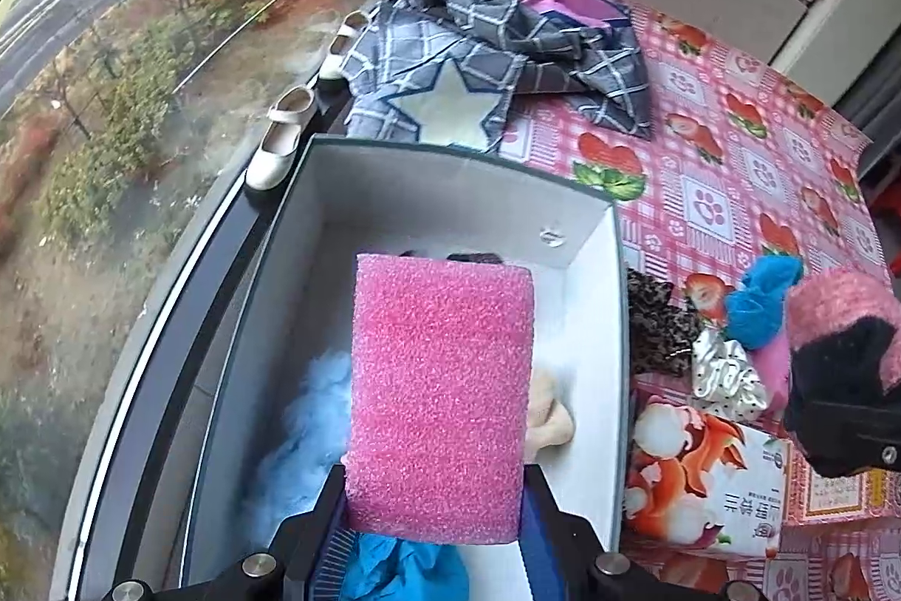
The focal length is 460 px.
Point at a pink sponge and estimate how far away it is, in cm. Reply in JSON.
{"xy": [442, 401], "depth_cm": 10.3}
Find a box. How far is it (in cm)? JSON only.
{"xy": [616, 331], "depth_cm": 24.1}
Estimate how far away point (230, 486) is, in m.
0.22
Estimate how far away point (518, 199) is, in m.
0.29
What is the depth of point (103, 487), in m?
0.57
